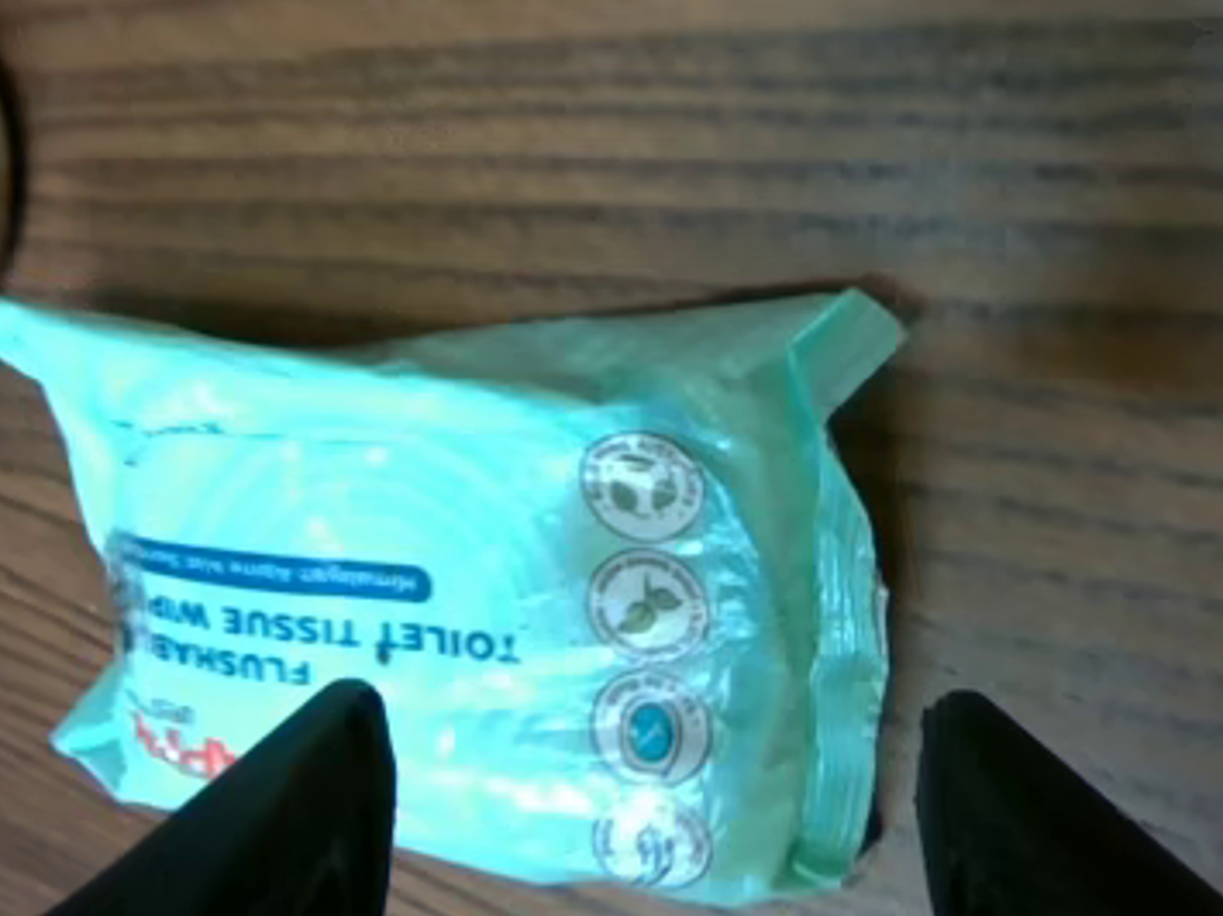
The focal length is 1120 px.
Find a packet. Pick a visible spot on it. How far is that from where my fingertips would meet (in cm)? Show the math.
Where the fingertips would meet: pixel (662, 743), depth ~ 9.5 cm
Packet: pixel (518, 521), depth ~ 13.0 cm
Ahead = object depth - fingertip depth = 13.0 - 9.5 = 3.5 cm
Right of the fingertips ~ -1.7 cm
Down from the fingertips ~ -1.3 cm
Distance = sqrt(ahead**2 + right**2 + down**2) = sqrt(3.5**2 + (-1.7)**2 + (-1.3)**2) = 4.1 cm
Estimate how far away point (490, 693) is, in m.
0.135
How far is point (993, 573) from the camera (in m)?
0.135
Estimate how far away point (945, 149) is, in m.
0.128
